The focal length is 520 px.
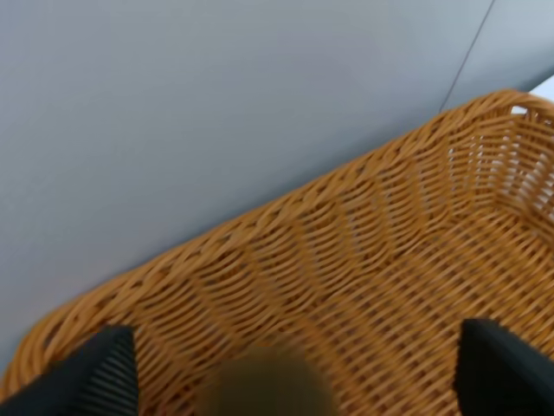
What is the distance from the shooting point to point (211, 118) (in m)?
0.264

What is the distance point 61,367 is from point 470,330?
8.3cm

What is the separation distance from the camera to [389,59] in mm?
323

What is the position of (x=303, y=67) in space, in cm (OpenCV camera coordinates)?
(1.2, -7.7, 28.2)

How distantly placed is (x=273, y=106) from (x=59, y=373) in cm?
21.1

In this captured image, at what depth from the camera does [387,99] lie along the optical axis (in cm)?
34.6

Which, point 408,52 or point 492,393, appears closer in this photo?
point 492,393

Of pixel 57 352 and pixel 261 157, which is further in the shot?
pixel 261 157

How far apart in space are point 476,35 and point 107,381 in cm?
34.4

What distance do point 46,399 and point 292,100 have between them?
229 millimetres

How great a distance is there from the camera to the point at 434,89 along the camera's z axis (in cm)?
37.3

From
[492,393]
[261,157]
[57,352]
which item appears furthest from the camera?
[261,157]

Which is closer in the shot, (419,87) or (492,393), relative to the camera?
(492,393)

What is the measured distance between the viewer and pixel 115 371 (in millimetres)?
109

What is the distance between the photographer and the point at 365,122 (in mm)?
347

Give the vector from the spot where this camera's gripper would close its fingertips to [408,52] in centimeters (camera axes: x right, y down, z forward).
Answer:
(7.6, -12.9, 20.7)

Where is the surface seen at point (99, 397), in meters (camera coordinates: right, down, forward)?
(-0.035, 0.036, 0.102)

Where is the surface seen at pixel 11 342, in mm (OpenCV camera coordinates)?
(-139, 68, 273)

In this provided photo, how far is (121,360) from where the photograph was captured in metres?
0.113

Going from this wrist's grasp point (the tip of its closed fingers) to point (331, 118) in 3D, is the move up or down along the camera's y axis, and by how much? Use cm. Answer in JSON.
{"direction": "up", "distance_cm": 8.7}

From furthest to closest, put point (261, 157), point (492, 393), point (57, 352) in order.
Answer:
point (261, 157) > point (57, 352) > point (492, 393)

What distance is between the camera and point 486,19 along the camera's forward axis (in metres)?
0.360

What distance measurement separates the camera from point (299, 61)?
0.279 meters

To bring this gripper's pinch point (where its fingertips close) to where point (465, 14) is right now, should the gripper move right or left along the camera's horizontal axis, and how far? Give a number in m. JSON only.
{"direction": "right", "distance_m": 0.115}

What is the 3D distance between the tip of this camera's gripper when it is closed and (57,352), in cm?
17.1

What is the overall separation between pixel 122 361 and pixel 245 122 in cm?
18.6

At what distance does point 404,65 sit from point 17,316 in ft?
0.870
